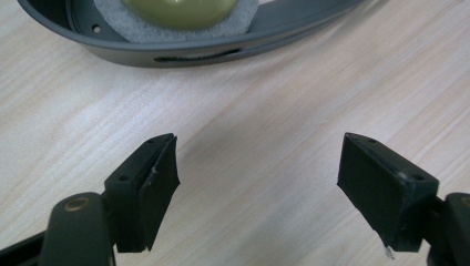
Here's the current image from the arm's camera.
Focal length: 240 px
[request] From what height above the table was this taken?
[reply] 14.3 centimeters.
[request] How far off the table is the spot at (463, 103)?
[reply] 0.0 centimeters.
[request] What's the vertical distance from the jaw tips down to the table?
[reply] 3.4 centimeters.
